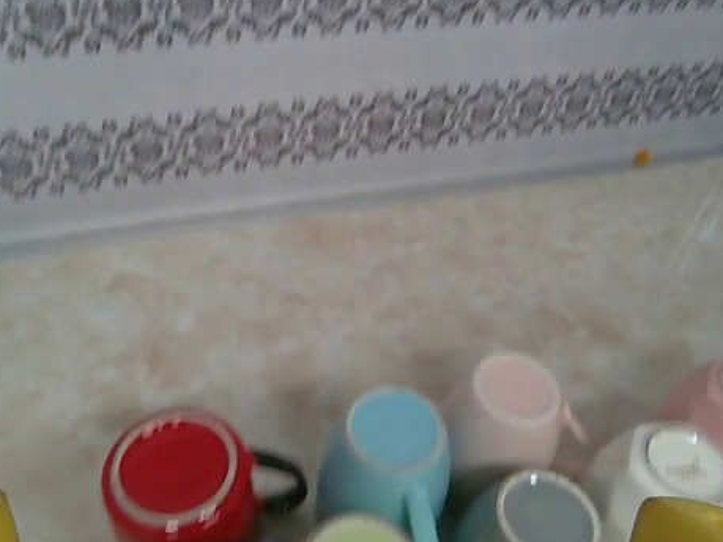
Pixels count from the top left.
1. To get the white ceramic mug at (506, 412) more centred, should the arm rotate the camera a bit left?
No.
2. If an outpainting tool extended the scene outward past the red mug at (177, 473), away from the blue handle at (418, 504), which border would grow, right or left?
Left.
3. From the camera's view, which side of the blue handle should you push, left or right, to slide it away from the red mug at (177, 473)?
Left.
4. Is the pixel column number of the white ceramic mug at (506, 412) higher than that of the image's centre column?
Yes.
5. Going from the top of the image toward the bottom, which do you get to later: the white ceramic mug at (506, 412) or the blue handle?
The blue handle.
